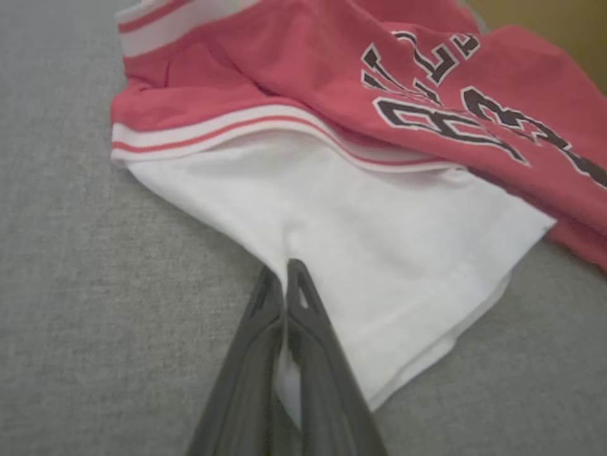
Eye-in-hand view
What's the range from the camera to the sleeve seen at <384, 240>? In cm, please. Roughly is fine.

12 cm, roughly.

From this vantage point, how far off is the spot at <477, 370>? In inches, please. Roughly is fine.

Roughly 4 in from the viewpoint.

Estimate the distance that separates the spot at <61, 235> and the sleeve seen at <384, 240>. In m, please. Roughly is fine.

Around 0.11 m.

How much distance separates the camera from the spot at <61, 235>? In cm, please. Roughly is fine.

I'd estimate 9 cm.

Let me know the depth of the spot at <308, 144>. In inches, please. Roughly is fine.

Approximately 5 in.

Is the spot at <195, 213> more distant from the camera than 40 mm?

Yep

